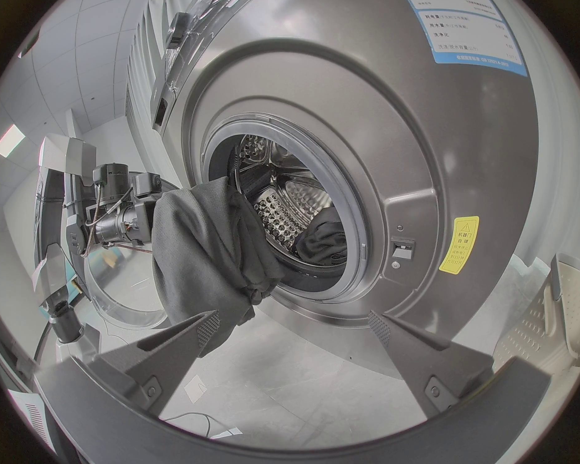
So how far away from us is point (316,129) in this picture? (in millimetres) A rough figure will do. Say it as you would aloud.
one hundred eighteen millimetres
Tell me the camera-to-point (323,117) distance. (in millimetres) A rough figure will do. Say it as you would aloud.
one hundred seven millimetres
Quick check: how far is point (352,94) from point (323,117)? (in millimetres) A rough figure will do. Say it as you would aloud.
twenty-nine millimetres
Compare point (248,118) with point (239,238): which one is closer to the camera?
point (248,118)
